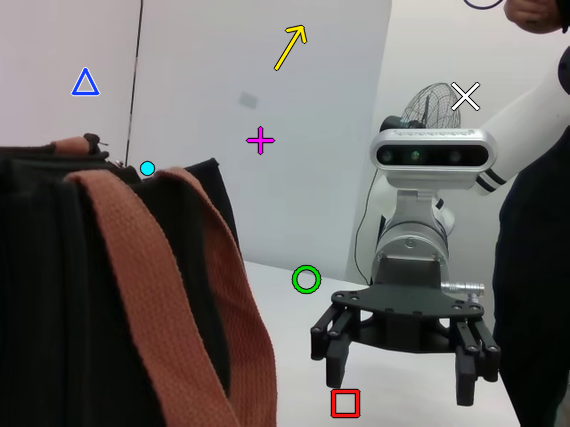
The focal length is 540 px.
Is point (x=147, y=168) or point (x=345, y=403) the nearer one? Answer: Point (x=345, y=403).
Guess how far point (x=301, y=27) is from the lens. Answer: About 0.832 metres.
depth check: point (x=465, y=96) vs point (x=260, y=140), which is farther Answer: Point (x=465, y=96).
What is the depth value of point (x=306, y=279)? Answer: About 0.818 metres.
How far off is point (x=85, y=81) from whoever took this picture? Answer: About 0.754 metres.
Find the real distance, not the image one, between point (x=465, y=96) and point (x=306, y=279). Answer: About 1.998 metres.
